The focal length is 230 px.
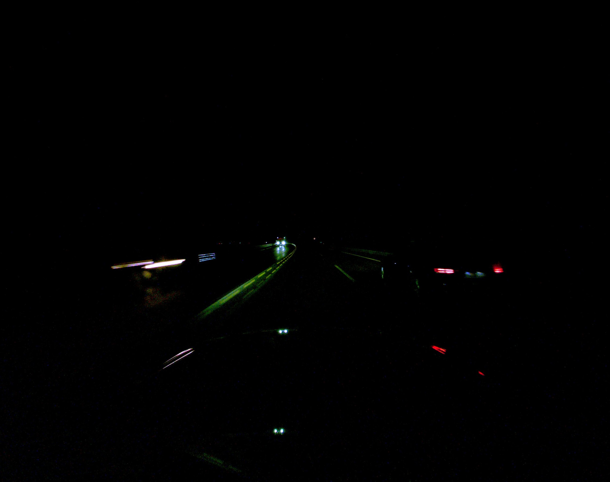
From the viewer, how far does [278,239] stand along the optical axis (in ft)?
246

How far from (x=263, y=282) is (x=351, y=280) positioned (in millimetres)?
3337

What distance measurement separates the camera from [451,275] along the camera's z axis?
464cm

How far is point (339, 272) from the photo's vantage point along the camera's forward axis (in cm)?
1104

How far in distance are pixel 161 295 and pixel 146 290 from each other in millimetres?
1351

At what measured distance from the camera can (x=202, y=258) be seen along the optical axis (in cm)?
1166

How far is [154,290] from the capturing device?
747 cm

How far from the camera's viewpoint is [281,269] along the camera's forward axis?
12.8 m

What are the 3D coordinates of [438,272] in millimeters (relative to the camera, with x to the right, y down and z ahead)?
(2841, 710, 5014)

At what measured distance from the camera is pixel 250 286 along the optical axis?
6388mm

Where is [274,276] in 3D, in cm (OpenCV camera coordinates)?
(-154, 161, 1001)

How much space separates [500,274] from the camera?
164 inches

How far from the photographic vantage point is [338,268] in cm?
1271

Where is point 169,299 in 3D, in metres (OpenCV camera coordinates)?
(-3.87, 1.62, 6.31)

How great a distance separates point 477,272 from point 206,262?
38.5 ft

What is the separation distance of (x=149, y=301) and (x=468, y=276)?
754 centimetres
